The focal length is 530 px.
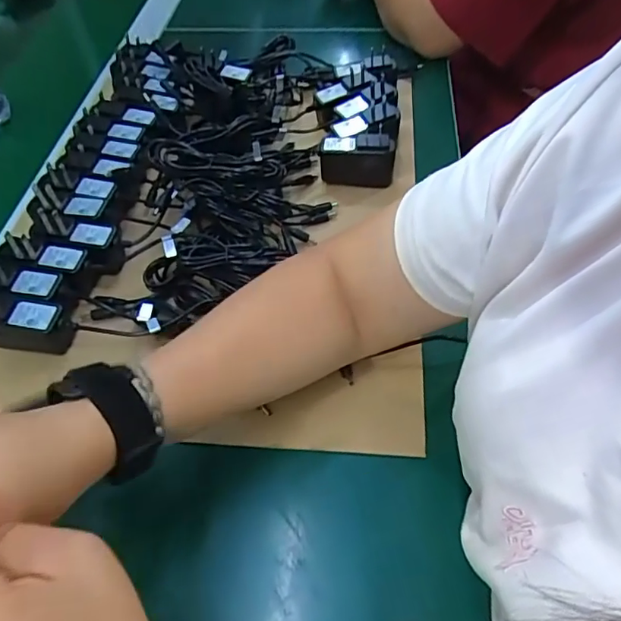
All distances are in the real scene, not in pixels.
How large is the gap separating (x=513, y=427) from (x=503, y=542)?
65 mm

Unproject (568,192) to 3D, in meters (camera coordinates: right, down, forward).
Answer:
(0.104, -0.047, 0.212)

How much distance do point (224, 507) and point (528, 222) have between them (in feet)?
0.89

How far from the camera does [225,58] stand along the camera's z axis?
0.64 m

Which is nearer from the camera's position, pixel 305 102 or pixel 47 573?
pixel 47 573

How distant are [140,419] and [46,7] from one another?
3.176 feet

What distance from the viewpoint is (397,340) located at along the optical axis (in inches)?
14.60

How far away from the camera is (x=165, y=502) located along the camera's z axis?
369 mm

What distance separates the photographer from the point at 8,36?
3.256 ft

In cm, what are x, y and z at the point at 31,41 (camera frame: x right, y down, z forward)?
(-52.5, -50.7, 101.3)

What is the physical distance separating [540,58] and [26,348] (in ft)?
2.36

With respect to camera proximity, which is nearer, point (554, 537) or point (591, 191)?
point (591, 191)

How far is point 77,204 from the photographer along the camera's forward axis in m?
0.48

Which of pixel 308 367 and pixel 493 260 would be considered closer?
pixel 493 260

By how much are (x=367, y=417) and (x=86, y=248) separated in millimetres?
274

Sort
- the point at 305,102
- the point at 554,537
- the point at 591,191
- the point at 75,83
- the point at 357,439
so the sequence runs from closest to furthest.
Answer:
1. the point at 591,191
2. the point at 554,537
3. the point at 357,439
4. the point at 305,102
5. the point at 75,83

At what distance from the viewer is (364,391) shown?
0.40m

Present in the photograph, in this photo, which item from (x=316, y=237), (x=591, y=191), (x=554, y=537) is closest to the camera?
(x=591, y=191)

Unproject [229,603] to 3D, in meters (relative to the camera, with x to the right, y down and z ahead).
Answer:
(-0.052, 0.189, 0.346)

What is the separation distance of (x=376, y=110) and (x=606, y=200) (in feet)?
1.25

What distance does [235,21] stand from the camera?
3.817 feet

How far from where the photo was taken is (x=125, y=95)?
1.922 ft

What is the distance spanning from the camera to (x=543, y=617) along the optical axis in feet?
0.66
